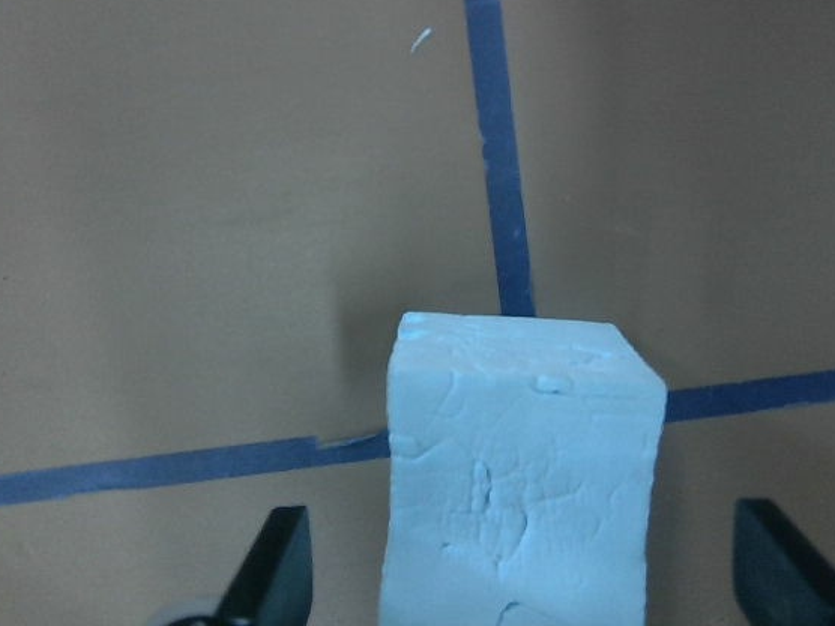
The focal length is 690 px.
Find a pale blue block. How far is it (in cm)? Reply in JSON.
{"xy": [527, 419], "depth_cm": 16.6}
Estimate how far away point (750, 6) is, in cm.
20.0
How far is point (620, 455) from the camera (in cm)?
16.5
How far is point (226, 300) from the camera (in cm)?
21.4
